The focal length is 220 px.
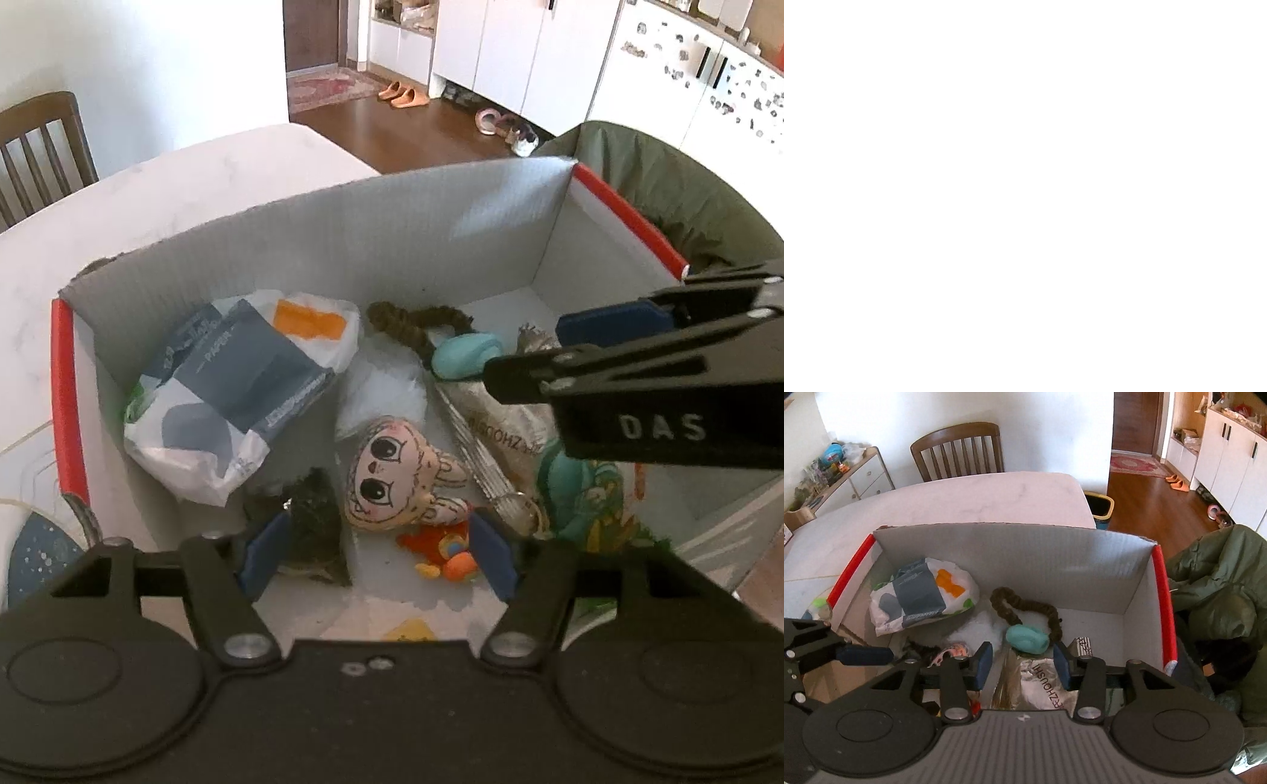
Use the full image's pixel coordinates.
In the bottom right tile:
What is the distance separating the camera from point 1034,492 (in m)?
0.389

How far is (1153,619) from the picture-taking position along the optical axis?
5.26 inches

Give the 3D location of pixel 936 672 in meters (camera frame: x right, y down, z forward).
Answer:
(-0.035, 0.032, 0.083)

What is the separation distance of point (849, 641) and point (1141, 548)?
0.809 ft

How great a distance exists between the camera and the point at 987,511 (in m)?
0.369

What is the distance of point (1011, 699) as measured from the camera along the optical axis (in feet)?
0.531

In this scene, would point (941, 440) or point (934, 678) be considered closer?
point (934, 678)

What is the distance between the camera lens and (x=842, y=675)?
162 mm

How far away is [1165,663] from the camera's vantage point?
10.2 cm

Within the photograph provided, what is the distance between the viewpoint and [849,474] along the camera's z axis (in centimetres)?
75.4

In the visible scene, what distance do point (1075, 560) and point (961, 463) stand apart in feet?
3.484

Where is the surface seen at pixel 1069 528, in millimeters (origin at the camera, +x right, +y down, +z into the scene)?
(34, -48, 159)

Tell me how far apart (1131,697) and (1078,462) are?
1.227m

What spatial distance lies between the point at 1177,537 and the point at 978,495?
5.046ft

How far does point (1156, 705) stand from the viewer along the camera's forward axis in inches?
2.09

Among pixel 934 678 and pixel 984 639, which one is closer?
pixel 934 678

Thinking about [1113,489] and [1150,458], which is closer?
[1113,489]
